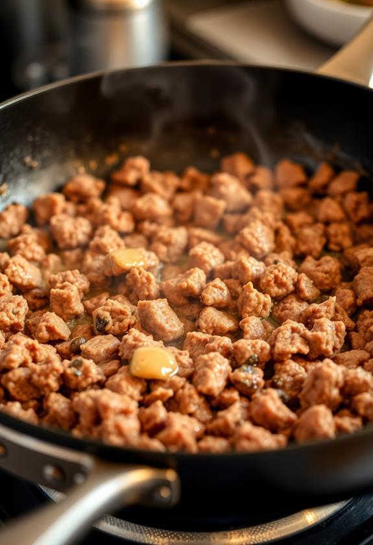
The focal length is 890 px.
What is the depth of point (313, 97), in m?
0.687
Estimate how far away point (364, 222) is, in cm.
66.9
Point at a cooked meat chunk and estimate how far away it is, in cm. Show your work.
Location: (257, 438)
Edge pixels: (235, 436), (286, 442)
Apparent size = sqrt((286 - 235)^2 + (442 - 436)^2) = 51 px
Actual size: about 2.7 cm
Distance from the camera = focal length * actual size / apparent size = 890 * 2.7 / 51 = 47.1 cm
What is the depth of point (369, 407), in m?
0.487
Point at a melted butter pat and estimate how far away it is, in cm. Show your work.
Location: (153, 363)
Edge pixels: (131, 361), (178, 366)
Apparent size = sqrt((178 - 131)^2 + (366 - 361)^2) = 47 px
Actual size: about 2.7 cm
Distance from the camera = focal length * actual size / apparent size = 890 * 2.7 / 47 = 51.1 cm
